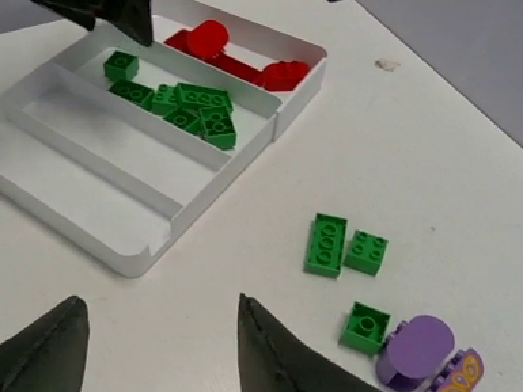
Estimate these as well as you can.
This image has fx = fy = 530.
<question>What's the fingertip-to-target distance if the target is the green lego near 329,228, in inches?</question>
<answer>~15.7 in</answer>
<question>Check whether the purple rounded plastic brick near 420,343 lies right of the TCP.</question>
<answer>yep</answer>
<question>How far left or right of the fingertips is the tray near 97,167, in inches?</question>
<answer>left 3.4 in</answer>
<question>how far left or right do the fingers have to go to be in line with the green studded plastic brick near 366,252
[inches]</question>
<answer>right 6.8 in</answer>
